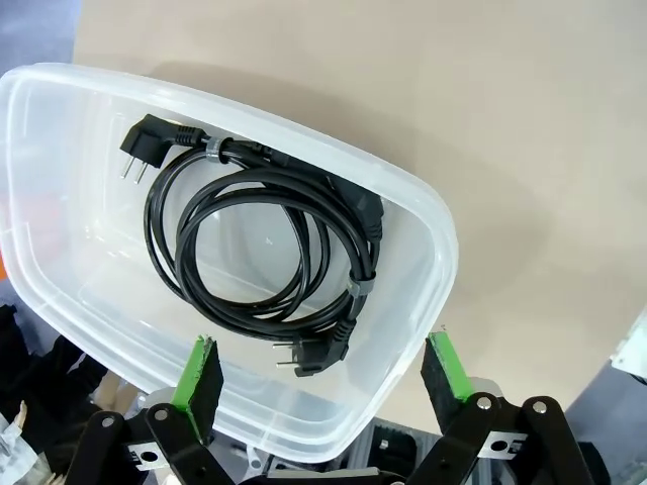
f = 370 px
> Is the spot at (x=608, y=403) less than 200 cm from the camera? Answer yes or no.
Yes
> Is the spot at (x=328, y=354) less than 50 cm from the camera? Answer yes or no.
Yes
> Is the spot at (x=256, y=303) less than 10 cm from the camera? Answer yes or no.
No
> Is the spot at (x=289, y=375) less than 60 cm from the camera? Answer yes or no.
Yes
> Is the spot at (x=148, y=39) less than 10 cm from the camera? Answer yes or no.
No
> Is the spot at (x=144, y=176) less than 20 cm from the camera? Answer yes or no.
No
> How far is it from the spot at (x=608, y=403) over to the spot at (x=256, y=303) in cm?
175.0 cm
